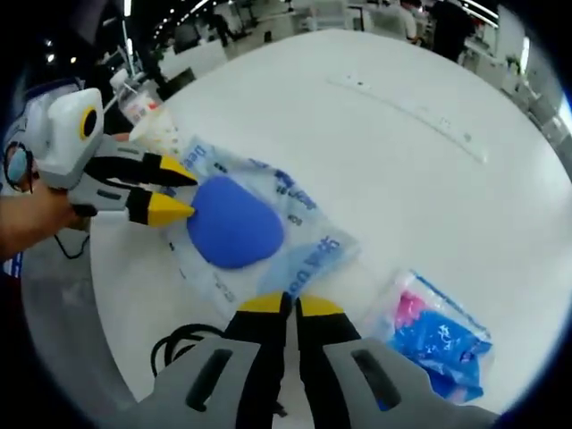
Operator: Distance of the surface at [333, 56] from the lens?
Robot: around 34.3 centimeters
Operator: Estimate depth: the surface at [163, 222].
Robot: around 14.2 centimeters
Operator: Would you say the surface at [384, 197] or the surface at [214, 138] is farther from the camera?
Robot: the surface at [214, 138]
Operator: camera to the surface at [166, 162] distance pls
Robot: around 16.3 centimeters
Operator: how far between the surface at [163, 222] and the surface at [384, 197]
Robot: around 20.0 centimeters
